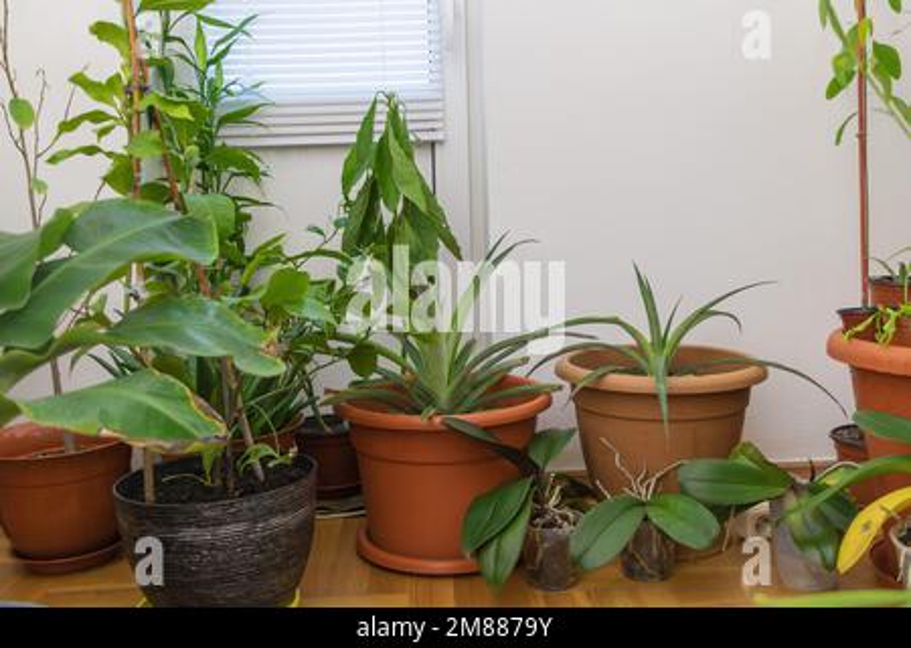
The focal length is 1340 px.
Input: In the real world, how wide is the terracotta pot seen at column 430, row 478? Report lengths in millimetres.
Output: About 312 millimetres, judging by the image.
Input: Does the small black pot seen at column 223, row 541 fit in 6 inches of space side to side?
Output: Nope.
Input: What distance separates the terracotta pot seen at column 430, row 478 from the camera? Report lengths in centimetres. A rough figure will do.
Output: About 198 centimetres from the camera.
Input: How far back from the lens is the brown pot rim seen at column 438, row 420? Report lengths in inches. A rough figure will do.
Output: It's about 77 inches away.
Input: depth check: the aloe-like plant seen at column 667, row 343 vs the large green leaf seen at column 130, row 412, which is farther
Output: My answer is the aloe-like plant.
